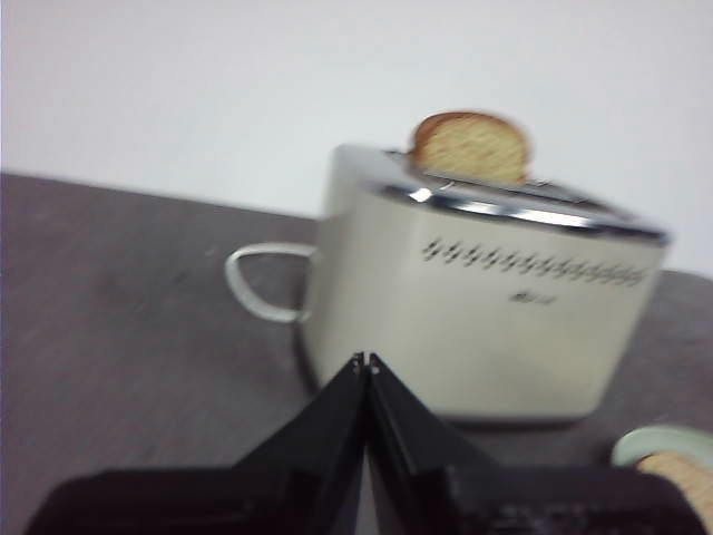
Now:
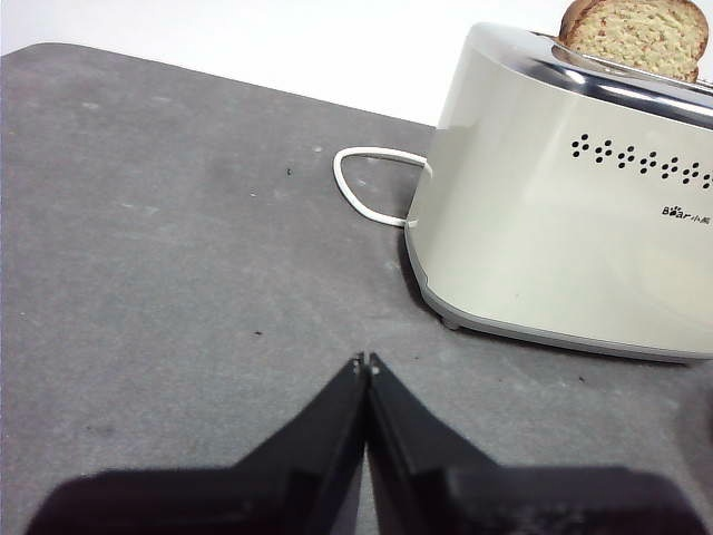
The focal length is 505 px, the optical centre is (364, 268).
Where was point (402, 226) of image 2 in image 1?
[296, 323]
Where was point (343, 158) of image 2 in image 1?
[236, 260]
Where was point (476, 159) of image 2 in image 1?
[348, 266]
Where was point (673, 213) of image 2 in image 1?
[517, 298]
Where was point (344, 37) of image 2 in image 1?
[230, 144]
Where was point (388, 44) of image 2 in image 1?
[272, 149]
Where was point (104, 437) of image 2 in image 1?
out of view
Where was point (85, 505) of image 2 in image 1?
on the gripper
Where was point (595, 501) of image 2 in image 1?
on the gripper
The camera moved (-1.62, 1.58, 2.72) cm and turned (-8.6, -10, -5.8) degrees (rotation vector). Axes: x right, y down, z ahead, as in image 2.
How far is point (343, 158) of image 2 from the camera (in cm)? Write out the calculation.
In image 1: (236, 260)
Lens distortion: small
With the camera's turn undone = (236, 260) rotated by (8.6, 10, 5.8) degrees = (331, 176)
Shift in y = 176 − 158 = 18 px
Pixels from centre = 176 − 268 = -92 px
Depth = (focal length × move down − pixels from centre × move ahead) ÷ shift = (505 × 1.58 − (-92) × 2.72) ÷ 18 = (797.9 − (-250.24)) ÷ 18 = 1048.14 ÷ 18 = 58.2 cm
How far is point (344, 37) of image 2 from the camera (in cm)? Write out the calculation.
In image 1: (230, 144)
Lens distortion: small
With the camera's turn undone = (230, 144) rotated by (8.6, 10, 5.8) degrees = (334, 56)
Shift in y = 56 − 37 = 19 px
Pixels from centre = 56 − 268 = -212 px
Depth = (focal length × move down − pixels from centre × move ahead) ÷ shift = (505 × 1.58 − (-212) × 2.72) ÷ 19 = (797.9 − (-576.64)) ÷ 19 = 1374.54 ÷ 19 = 72.3 cm
